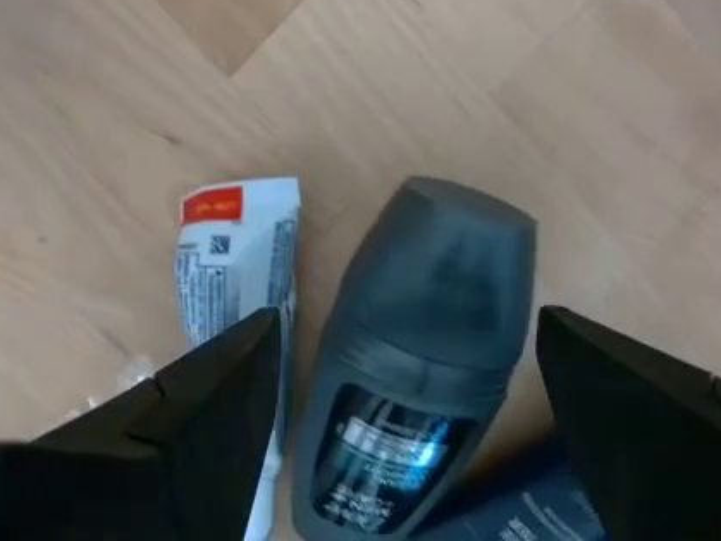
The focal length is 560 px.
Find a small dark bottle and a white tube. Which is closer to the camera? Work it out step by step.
Small dark bottle: at (424, 359), depth ≈ 11.4 cm
White tube: at (222, 293), depth ≈ 13.7 cm
Depths: 11.4 < 13.7
Answer: small dark bottle
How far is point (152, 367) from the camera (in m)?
0.160
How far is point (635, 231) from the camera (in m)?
0.145
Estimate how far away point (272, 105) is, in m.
0.143
